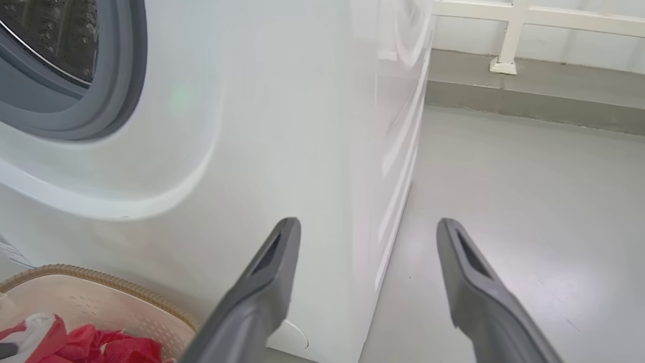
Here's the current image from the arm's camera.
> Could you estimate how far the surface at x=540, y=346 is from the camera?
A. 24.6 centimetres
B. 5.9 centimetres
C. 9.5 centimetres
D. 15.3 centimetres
B
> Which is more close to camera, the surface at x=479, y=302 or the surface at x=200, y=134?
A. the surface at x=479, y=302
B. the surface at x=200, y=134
A
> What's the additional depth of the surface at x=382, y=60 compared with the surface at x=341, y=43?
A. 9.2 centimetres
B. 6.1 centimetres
B
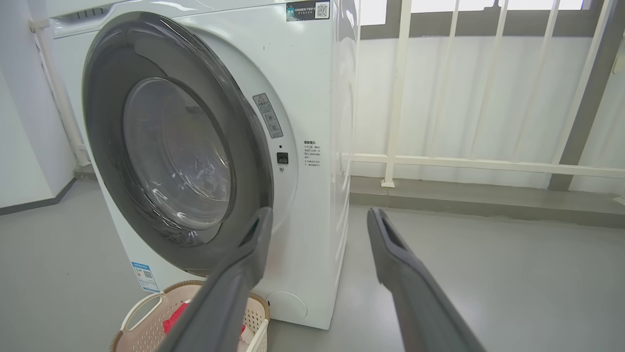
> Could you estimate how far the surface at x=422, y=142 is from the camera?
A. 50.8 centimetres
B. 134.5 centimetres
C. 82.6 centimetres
B
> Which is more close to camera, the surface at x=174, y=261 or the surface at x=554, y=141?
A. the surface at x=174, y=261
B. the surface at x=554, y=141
A
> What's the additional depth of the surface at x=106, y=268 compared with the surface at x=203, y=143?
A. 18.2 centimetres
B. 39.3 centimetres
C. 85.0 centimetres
B
